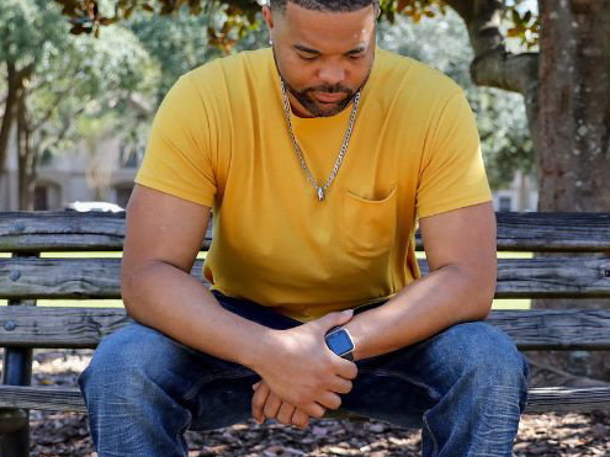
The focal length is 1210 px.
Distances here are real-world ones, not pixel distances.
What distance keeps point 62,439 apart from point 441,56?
28.8 m

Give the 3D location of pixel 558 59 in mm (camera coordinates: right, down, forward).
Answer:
(1292, -865, 6137)

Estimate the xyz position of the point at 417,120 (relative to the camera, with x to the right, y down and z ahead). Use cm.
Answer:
(28, -27, 306)

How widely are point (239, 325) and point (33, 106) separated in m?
41.2

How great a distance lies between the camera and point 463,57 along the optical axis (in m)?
33.6

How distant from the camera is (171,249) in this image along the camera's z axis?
3.04 m

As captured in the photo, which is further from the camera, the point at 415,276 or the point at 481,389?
the point at 415,276

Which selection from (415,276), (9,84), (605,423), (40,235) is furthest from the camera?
(9,84)

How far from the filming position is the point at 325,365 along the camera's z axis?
9.00 ft

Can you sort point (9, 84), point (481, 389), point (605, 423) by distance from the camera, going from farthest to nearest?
point (9, 84) > point (605, 423) > point (481, 389)

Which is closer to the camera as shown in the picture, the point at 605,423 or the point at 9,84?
the point at 605,423

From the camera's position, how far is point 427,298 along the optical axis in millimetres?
2873

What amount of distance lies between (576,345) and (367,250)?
3.32 feet

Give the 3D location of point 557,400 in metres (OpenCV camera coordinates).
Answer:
(0.67, 0.46, 3.16)

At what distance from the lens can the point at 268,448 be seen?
17.6 feet

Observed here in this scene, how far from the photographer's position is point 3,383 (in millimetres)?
3815

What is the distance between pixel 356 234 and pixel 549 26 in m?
3.40

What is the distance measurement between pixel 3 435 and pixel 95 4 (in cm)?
448

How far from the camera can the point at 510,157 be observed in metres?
43.0

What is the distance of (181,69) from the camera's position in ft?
106

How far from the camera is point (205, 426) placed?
3.11 meters

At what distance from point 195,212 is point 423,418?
2.49 feet

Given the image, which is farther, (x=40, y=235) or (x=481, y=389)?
(x=40, y=235)
